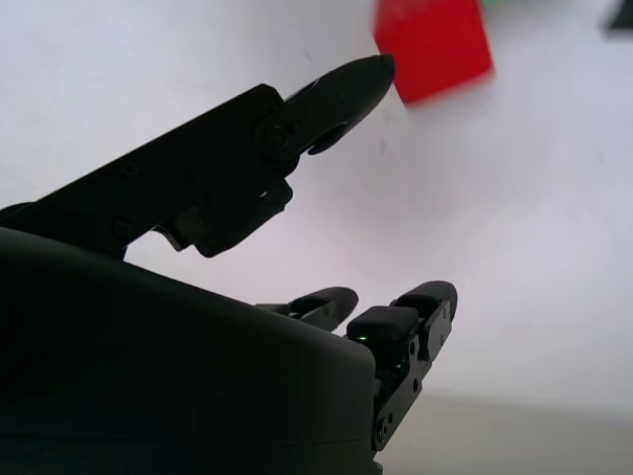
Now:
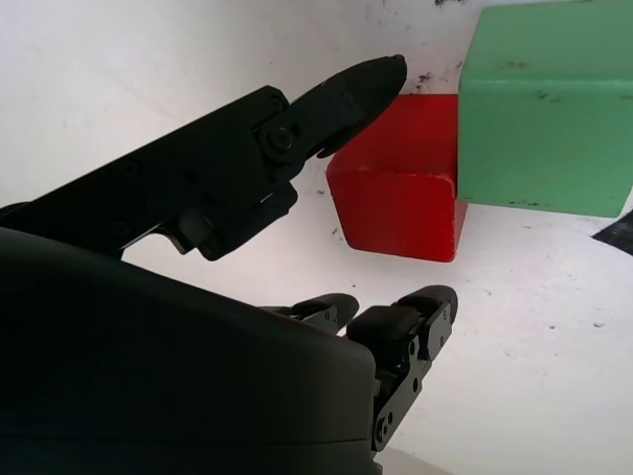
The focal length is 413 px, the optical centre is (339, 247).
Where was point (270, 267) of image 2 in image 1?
[331, 217]
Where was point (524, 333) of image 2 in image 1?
[574, 175]
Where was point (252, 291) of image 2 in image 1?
[320, 255]
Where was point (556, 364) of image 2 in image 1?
[614, 198]
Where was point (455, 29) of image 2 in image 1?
out of view
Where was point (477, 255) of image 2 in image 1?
[506, 106]
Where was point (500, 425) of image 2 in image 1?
[589, 309]
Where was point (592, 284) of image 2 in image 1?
[613, 84]
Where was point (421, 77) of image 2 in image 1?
out of view
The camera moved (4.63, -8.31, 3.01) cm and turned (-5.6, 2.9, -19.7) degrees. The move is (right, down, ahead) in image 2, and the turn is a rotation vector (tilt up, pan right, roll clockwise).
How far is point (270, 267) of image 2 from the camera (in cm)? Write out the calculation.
In image 1: (331, 217)
Lens distortion: small
Without the rotation = (331, 217) rotated by (5.6, -2.9, 19.7) degrees = (328, 172)
Shift in y = 172 - 267 = -95 px
Pixels from centre = 172 - 247 = -75 px
Depth = (focal length * move down - pixels from centre * move ahead) / shift = (413 * (-8.31) - (-75) * 3.01) / (-95) = (-3432.03 - (-225.75)) / (-95) = -3206.28 / (-95) = 33.8 cm
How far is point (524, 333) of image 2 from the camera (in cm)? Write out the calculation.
In image 1: (574, 175)
Lens distortion: small
Without the rotation = (574, 175) rotated by (5.6, -2.9, 19.7) degrees = (567, 216)
Shift in y = 216 - 333 = -117 px
Pixels from centre = 216 - 247 = -31 px
Depth = (focal length * move down - pixels from centre * move ahead) / shift = (413 * (-8.31) - (-31) * 3.01) / (-117) = (-3432.03 - (-93.31)) / (-117) = -3338.72 / (-117) = 28.5 cm
